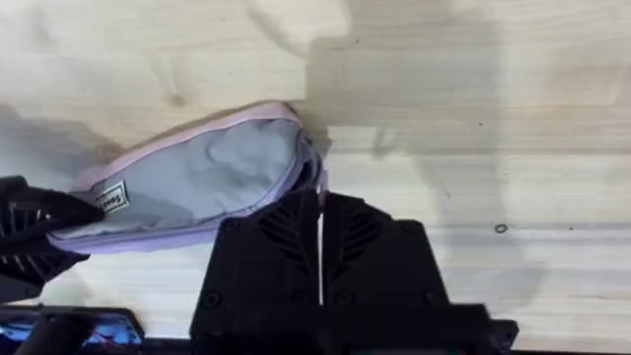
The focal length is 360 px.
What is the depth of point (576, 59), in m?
0.259
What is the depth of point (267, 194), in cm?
23.9
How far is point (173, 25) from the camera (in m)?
0.261
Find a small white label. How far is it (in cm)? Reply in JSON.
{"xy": [112, 201], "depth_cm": 28.8}
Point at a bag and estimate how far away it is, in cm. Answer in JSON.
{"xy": [211, 173], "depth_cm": 26.3}
